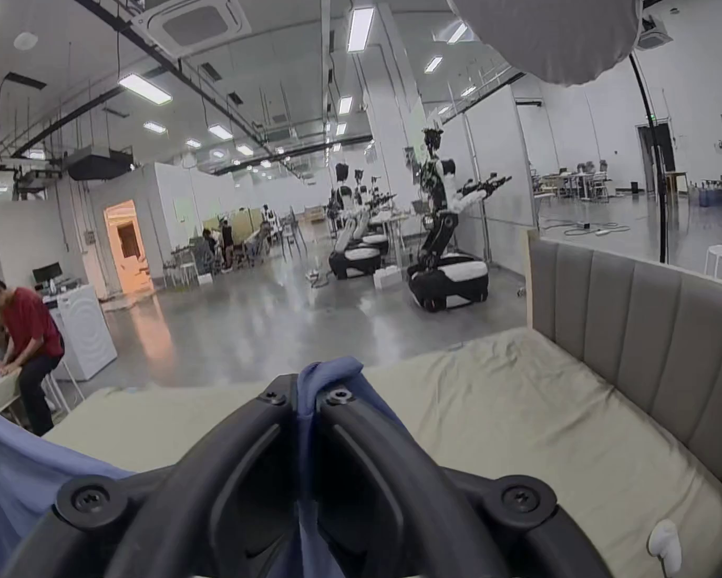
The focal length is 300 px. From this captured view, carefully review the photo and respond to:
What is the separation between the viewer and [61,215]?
472.7 cm

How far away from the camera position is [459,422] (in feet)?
2.44

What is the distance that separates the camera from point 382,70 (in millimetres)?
5224

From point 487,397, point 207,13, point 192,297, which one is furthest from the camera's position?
point 192,297

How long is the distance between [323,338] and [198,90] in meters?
4.94

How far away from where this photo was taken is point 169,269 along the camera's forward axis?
19.600ft

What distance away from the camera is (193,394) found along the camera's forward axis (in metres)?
1.03

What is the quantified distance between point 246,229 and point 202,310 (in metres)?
3.60

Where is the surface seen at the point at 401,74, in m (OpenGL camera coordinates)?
(1.060, 4.436, -5.247)

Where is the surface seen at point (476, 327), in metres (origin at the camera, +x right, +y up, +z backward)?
(0.892, -0.302, -2.209)

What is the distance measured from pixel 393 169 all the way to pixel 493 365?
5593 millimetres

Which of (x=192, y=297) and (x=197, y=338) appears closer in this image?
(x=197, y=338)

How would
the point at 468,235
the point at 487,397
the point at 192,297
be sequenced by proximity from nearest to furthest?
the point at 487,397 < the point at 468,235 < the point at 192,297

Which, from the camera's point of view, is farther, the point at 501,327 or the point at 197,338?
the point at 197,338

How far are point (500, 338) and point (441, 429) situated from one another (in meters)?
0.52

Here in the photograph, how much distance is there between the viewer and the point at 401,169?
582.7 centimetres

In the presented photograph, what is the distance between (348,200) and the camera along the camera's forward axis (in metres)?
3.96

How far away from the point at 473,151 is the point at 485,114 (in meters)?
0.54

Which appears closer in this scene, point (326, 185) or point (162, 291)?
point (162, 291)

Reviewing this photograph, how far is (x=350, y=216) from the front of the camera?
399.0 cm

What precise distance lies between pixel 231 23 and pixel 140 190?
541.5 centimetres

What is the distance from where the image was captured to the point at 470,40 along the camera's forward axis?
5.93m

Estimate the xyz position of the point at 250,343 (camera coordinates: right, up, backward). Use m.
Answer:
(-1.003, -0.525, -2.623)
